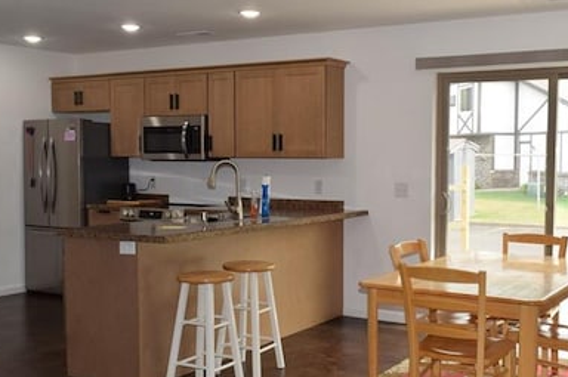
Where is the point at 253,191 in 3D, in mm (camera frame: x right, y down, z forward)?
(-274, 28, 6812)

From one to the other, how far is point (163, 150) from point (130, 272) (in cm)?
263

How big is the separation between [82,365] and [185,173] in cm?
295

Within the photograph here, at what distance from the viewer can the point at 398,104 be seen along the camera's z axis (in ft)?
19.9

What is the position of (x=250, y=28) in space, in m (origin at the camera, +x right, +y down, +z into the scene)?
(-0.27, -1.34, 6.27)

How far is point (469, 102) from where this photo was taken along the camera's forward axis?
5.91 meters

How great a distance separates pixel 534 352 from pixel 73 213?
5.07 m

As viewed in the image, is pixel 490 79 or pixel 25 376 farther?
pixel 490 79

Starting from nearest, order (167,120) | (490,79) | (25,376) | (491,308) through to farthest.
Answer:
1. (491,308)
2. (25,376)
3. (490,79)
4. (167,120)

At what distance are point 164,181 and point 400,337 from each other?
9.96 ft

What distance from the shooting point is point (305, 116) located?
6.12 m

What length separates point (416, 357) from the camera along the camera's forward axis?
3.44 metres

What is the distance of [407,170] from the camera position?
6050mm

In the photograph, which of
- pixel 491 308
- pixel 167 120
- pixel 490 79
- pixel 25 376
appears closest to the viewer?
pixel 491 308

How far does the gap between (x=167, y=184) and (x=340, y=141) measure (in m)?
2.04

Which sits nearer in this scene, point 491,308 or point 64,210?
point 491,308

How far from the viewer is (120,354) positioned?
4.50 metres

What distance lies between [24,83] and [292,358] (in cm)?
424

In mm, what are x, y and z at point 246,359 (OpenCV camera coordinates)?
(-259, 1188, 5119)

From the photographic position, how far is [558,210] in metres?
5.58

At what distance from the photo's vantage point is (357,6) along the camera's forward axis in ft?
17.3

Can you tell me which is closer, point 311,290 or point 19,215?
point 311,290

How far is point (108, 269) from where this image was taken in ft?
14.8
